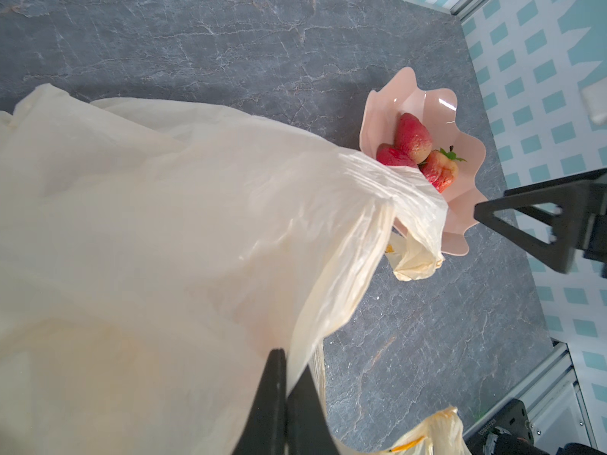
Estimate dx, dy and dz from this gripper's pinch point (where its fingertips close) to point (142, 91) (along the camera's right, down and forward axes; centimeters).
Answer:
(-16.7, -18.7, 16.3)

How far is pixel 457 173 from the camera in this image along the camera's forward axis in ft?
1.35

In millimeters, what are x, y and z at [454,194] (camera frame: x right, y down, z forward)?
(243, -51, 437)

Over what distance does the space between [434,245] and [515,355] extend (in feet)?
1.64

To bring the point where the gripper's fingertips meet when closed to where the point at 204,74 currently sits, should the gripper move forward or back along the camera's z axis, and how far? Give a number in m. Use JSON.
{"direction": "forward", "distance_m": 0.200}

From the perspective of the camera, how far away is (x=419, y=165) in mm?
407

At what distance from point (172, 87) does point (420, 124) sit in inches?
13.47

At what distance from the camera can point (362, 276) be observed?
10.3 centimetres

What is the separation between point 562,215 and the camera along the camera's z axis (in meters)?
0.21

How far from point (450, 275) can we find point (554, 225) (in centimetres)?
25.4

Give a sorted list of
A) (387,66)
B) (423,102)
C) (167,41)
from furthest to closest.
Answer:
(387,66)
(423,102)
(167,41)

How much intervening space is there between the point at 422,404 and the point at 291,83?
0.47 metres

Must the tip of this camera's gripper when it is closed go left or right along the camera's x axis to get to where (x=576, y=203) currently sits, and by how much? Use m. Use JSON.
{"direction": "right", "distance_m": 0.207}

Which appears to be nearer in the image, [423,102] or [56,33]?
[56,33]

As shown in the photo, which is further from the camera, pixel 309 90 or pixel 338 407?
pixel 309 90

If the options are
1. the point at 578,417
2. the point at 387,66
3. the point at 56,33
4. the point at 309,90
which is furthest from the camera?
the point at 578,417

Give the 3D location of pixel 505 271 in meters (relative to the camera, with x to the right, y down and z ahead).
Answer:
(0.391, 0.080, 0.537)

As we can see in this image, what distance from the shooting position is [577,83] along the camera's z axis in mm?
516

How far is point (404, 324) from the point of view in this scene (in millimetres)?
389

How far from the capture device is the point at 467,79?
0.59 m

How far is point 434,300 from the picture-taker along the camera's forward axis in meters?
0.43

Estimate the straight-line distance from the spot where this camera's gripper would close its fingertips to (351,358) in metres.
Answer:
0.27

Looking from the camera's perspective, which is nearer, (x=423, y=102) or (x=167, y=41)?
(x=167, y=41)

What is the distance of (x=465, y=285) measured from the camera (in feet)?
1.54

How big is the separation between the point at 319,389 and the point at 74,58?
0.42m

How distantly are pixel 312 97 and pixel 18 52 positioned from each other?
0.32 m

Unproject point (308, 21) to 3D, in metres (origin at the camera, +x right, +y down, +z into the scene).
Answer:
(0.006, -0.298, 0.388)
